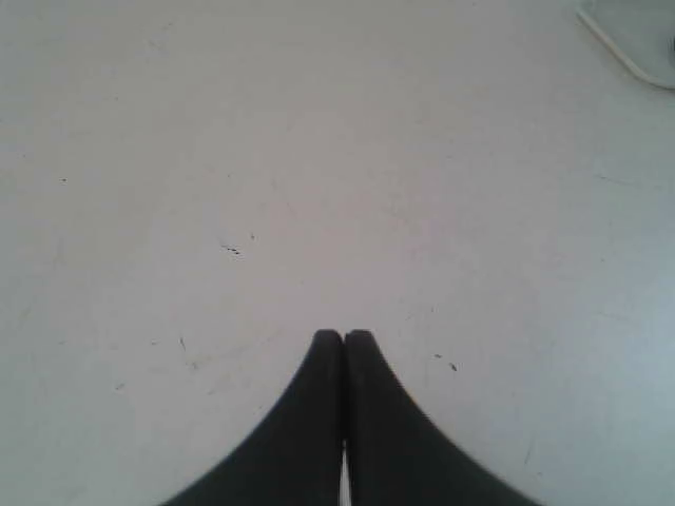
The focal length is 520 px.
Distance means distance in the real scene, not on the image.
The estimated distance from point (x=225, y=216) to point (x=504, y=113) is 25.0 cm.
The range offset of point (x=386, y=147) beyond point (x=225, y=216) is 5.8 cm.
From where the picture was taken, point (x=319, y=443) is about 7.3 cm away.
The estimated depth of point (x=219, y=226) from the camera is 33.2 cm.
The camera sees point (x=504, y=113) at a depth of 43.4 cm.
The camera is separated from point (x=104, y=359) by 26.3 cm.
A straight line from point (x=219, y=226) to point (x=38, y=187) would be 13.5 cm long.
